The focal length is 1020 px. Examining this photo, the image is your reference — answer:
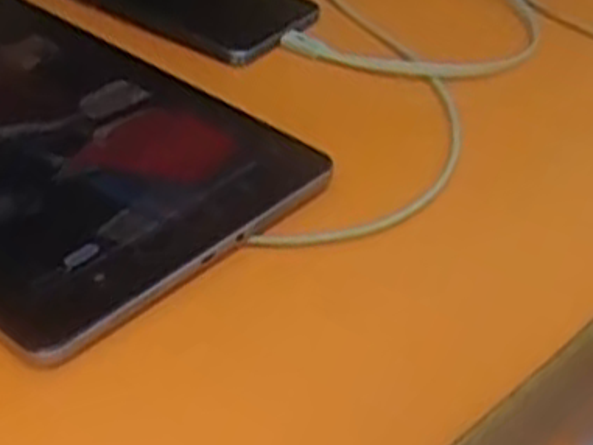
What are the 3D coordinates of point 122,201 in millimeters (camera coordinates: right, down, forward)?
(-73, -9, 429)

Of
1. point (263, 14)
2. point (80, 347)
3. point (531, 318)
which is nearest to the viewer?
point (80, 347)

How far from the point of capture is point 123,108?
0.488 m

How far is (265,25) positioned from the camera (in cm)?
60.7

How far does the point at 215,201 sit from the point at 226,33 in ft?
0.771

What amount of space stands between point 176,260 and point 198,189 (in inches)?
1.63

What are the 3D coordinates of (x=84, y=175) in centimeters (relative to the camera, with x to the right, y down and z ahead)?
(-9.2, -2.1, 44.3)

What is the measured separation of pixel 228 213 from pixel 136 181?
4.4 centimetres

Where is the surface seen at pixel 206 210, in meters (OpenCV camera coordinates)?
(-0.037, -0.005, 0.422)

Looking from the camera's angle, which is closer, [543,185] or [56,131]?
[56,131]

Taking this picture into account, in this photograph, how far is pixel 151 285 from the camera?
1.289 ft

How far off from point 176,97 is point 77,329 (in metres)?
0.153

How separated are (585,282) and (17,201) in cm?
44.3

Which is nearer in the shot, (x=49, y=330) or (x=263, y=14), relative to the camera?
(x=49, y=330)

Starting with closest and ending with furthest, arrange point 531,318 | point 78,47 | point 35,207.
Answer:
point 35,207 < point 78,47 < point 531,318

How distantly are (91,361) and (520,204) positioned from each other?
0.359 m

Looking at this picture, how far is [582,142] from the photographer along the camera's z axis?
60.8 cm

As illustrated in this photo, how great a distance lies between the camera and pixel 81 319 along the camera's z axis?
1.233 feet

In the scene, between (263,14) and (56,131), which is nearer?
(56,131)

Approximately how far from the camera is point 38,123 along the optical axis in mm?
471

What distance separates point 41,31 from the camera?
533 mm

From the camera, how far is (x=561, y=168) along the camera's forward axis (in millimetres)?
626

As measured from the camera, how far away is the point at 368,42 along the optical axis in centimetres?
57.7
